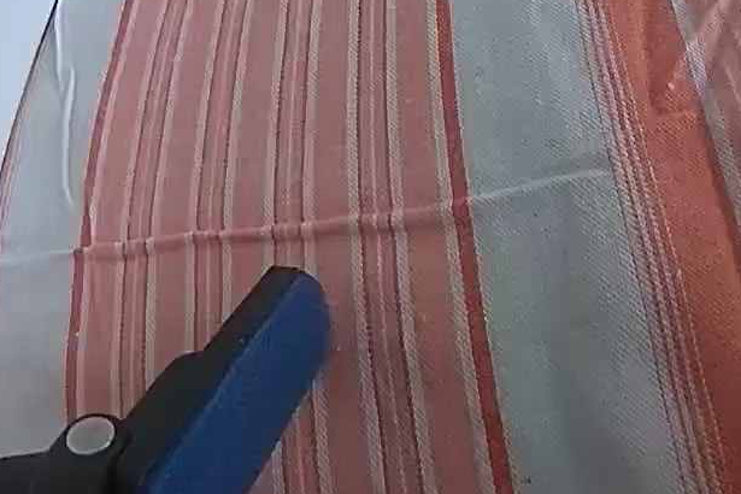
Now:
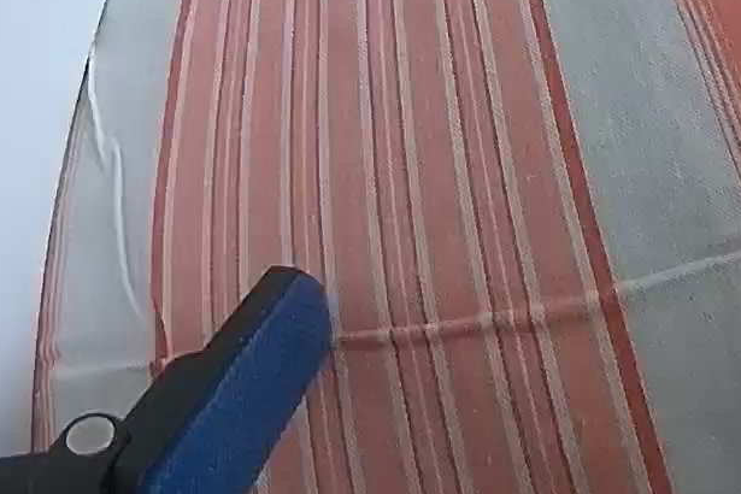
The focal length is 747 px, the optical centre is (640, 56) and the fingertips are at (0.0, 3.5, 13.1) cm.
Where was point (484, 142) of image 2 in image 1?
[375, 69]
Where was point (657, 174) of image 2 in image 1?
[520, 99]
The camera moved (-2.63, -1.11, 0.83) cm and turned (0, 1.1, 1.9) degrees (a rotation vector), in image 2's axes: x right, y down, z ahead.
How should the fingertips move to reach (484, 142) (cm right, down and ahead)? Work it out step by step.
In image 1: (375, 69)
Lens distortion: too large to triangulate
Depth: about 12.6 cm
Right of the camera = (x - centre x) * depth / focal length = (484 - 640) * 12.6 / 747 = -2.6 cm
Down from the camera = (y - centre y) * depth / focal length = (142 - 56) * 12.6 / 747 = 1.5 cm
From the fingertips = (right, down, depth) - fingertips = (-2.6, 1.5, 12.6) - (0.0, 3.5, 13.1) = (-2.6, -2.0, -0.5) cm
Would the fingertips close on that exact spot? no
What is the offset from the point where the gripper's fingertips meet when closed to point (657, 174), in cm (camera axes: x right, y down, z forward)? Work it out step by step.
In image 1: (520, 99)
Lens distortion: small
With the camera's turn undone = (520, 99) rotated by (0, -1.1, -1.9) degrees = (507, 103)
Disparity in x = 507 - 657 = -150 px
Pixels from centre = 507 - 640 = -133 px
Depth = (focal length * move right - pixels from centre * move ahead) / disparity = (747 * (-2.63) - (-133) * 0.83) / (-150) = (-1964.61 - (-110.39)) / (-150) = -1854.22 / (-150) = 12.4 cm
Right of the camera = (x - centre x) * depth / focal length = (657 - 640) * 12.4 / 747 = 0.3 cm
Down from the camera = (y - centre y) * depth / focal length = (174 - 56) * 12.4 / 747 = 2.0 cm
From the fingertips = (right, down, depth) - fingertips = (0.3, 2.0, 12.4) - (0.0, 3.5, 13.1) = (0.3, -1.5, -0.7) cm
Would the fingertips close on that exact spot? maybe
